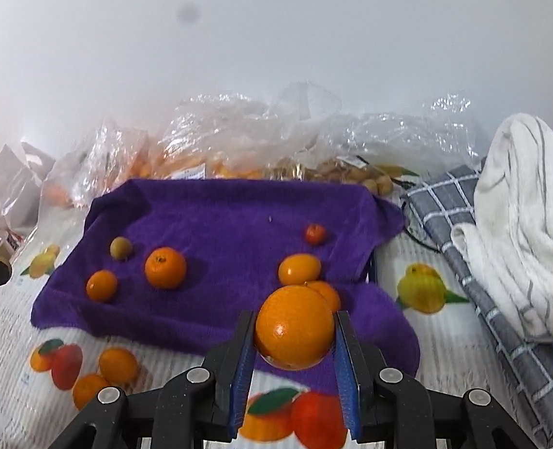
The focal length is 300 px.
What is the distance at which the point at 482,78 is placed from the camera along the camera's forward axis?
0.325 meters

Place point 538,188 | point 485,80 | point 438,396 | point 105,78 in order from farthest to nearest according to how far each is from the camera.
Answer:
point 105,78, point 485,80, point 538,188, point 438,396

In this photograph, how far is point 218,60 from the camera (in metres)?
0.392

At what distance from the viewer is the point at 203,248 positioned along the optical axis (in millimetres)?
323

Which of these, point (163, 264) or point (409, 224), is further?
point (409, 224)

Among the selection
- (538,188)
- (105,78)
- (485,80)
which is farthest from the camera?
(105,78)

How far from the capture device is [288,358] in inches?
3.81

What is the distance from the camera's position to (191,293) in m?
0.276

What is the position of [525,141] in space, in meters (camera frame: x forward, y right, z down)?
(0.210, 0.242, -0.088)

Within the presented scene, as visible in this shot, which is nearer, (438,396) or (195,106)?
(438,396)

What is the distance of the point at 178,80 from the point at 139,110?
98 millimetres

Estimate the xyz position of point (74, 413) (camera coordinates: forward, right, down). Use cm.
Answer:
(18.0, -18.4, 16.3)

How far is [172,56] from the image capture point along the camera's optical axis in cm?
39.4

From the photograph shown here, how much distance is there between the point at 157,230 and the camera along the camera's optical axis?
0.358 metres

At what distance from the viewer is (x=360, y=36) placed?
13.27 inches

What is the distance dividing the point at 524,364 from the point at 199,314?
28.7 cm

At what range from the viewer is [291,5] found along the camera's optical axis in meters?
0.326

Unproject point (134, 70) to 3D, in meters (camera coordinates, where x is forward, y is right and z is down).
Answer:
(0.414, -0.240, -0.261)

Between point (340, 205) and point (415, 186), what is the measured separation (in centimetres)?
9.6

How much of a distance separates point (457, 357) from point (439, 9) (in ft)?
1.385

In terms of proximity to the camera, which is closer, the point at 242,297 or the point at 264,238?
the point at 242,297

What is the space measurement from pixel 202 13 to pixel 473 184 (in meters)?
0.434

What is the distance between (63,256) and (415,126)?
0.474 meters
